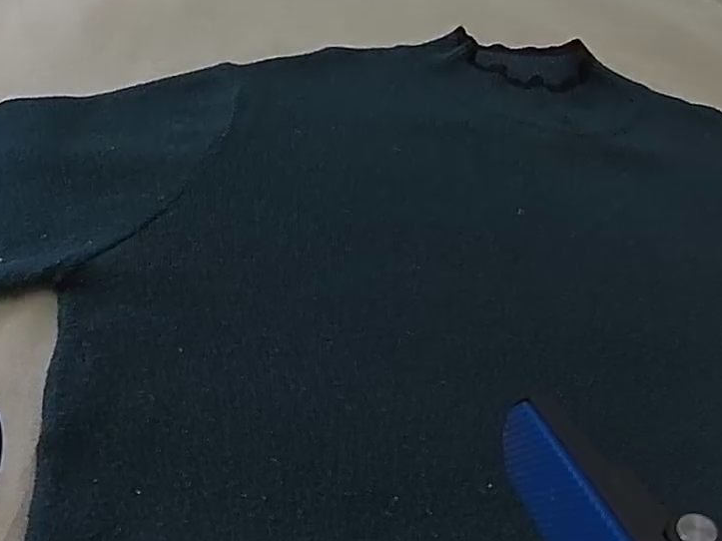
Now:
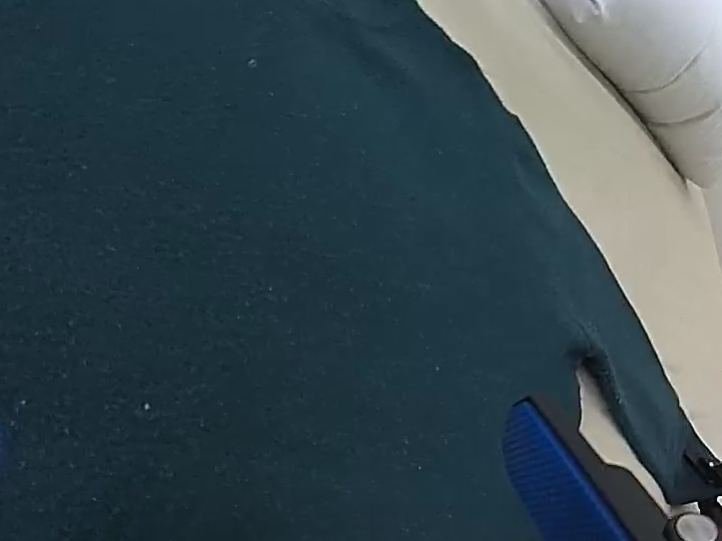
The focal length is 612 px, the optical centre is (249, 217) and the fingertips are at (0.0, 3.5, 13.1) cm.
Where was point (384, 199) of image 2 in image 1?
[661, 273]
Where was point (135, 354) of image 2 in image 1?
[472, 451]
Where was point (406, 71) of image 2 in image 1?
[656, 152]
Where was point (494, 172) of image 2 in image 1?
out of view
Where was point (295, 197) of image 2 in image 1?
[581, 301]
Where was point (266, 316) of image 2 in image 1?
[576, 400]
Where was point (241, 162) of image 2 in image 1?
[528, 290]
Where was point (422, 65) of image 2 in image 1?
[670, 139]
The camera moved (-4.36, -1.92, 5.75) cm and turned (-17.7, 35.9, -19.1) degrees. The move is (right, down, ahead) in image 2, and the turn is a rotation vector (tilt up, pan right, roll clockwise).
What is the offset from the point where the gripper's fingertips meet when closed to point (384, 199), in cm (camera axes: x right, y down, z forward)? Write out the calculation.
In image 1: (661, 273)
Lens distortion: too large to triangulate
Depth by eye ≈ 25.5 cm
Right of the camera = (x − centre x) × depth / focal length = (384 − 249) × 25.5 / 612 = 5.6 cm
Down from the camera = (y − centre y) × depth / focal length = (199 − 217) × 25.5 / 612 = -0.8 cm
Offset = (right, down, depth) − fingertips = (5.6, -0.8, 25.5) − (0.0, 3.5, 13.1) = (5.6, -4.3, 12.4) cm
Would the fingertips close on that exact spot? no
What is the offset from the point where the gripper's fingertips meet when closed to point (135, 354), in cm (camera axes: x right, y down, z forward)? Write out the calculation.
In image 1: (472, 451)
Lens distortion: too large to triangulate
Depth by eye ≈ 16.0 cm
Right of the camera ≈ -3.1 cm
Down from the camera ≈ 3.7 cm
Offset = (right, down, depth) − fingertips = (-3.1, 3.7, 16.0) − (0.0, 3.5, 13.1) = (-3.1, 0.2, 2.9) cm
Would the fingertips close on that exact spot? no
